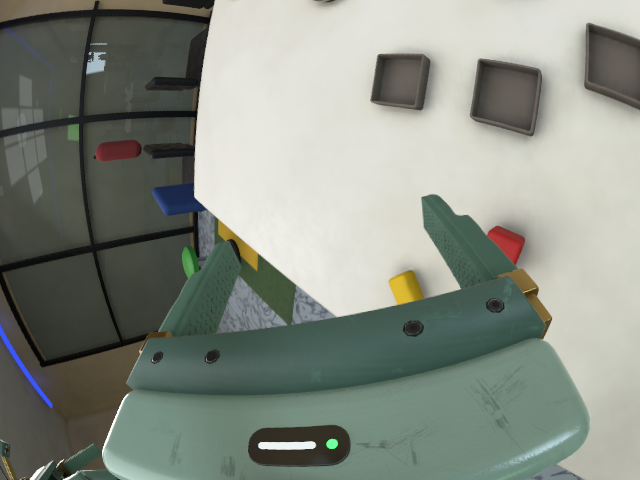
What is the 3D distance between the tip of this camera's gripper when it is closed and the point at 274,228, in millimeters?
453

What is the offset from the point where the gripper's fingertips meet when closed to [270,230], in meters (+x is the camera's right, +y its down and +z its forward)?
(-0.114, -0.018, 0.455)

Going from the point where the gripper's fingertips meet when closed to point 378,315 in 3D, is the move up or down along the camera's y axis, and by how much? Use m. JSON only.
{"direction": "down", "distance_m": 0.022}

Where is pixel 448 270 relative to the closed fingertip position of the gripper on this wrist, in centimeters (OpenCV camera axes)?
(15.8, 4.2, 16.5)

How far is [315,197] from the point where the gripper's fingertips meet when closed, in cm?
33.3

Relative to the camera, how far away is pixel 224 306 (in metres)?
0.132

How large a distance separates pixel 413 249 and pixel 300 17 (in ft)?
1.583

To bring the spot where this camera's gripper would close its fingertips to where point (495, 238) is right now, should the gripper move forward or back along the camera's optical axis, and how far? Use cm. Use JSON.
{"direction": "forward", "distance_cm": 8.0}

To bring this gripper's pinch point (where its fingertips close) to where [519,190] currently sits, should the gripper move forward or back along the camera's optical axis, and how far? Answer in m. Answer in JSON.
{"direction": "forward", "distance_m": 0.083}

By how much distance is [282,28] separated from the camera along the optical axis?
458 millimetres

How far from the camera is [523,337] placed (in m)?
0.045

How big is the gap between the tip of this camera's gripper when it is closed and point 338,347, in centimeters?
9.9

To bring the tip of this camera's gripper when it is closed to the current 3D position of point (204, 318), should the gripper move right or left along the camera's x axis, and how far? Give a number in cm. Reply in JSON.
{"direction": "left", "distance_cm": 5.4}

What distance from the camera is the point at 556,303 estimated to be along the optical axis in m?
0.216

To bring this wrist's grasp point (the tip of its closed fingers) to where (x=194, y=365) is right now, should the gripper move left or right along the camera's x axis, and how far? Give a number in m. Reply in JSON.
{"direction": "left", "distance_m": 0.036}

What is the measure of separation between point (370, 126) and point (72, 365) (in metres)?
4.865

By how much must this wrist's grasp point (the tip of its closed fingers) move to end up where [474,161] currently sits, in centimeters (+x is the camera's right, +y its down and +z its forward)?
(17.2, -8.5, 11.5)

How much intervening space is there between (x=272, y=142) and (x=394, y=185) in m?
0.306

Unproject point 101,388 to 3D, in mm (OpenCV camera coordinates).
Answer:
(-3635, 2470, 3058)

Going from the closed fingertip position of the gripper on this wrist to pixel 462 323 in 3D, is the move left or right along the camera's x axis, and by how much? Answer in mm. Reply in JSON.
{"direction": "right", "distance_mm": 28}
